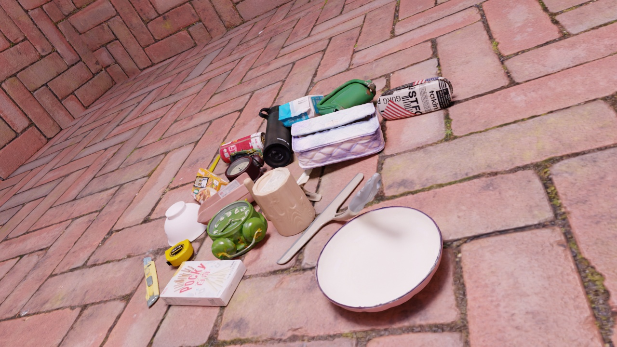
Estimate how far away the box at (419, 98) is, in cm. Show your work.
Opposite edges: (376, 107), (453, 88)
Real size parallel to the image plane: about 17.3 cm
Size in pixels = sqrt((453 - 376)^2 + (107 - 88)^2) = 79 px
Focal length: about 440 px
Depth = focal length * real size / size in pixels = 440 * 17.3 / 79 = 96.4 cm
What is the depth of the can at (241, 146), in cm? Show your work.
Opposite edges: (219, 154), (264, 142)
Real size parallel to the image plane: about 12.4 cm
Size in pixels = sqrt((264 - 219)^2 + (154 - 142)^2) = 47 px
Depth = focal length * real size / size in pixels = 440 * 12.4 / 47 = 116.1 cm
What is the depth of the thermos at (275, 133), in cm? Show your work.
Opposite edges: (273, 106), (279, 167)
Real size parallel to the image plane: about 15.7 cm
Size in pixels = sqrt((279 - 273)^2 + (167 - 106)^2) = 61 px
Depth = focal length * real size / size in pixels = 440 * 15.7 / 61 = 113.2 cm
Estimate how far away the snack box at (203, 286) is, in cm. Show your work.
Opposite edges: (159, 296), (246, 269)
Real size parallel to the image plane: about 16.7 cm
Size in pixels = sqrt((246 - 159)^2 + (296 - 269)^2) = 91 px
Depth = focal length * real size / size in pixels = 440 * 16.7 / 91 = 80.7 cm
